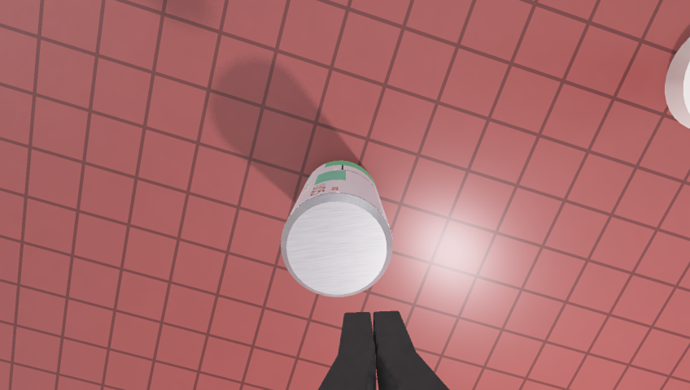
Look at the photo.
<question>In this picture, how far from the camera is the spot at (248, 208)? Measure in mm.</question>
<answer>329</answer>
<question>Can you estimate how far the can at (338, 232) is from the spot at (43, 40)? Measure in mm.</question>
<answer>298</answer>
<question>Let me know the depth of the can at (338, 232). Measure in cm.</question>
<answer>20</answer>
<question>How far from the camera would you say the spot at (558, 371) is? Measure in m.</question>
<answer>0.37</answer>
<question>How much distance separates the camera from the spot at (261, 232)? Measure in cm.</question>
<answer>33</answer>
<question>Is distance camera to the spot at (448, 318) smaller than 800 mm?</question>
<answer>yes</answer>
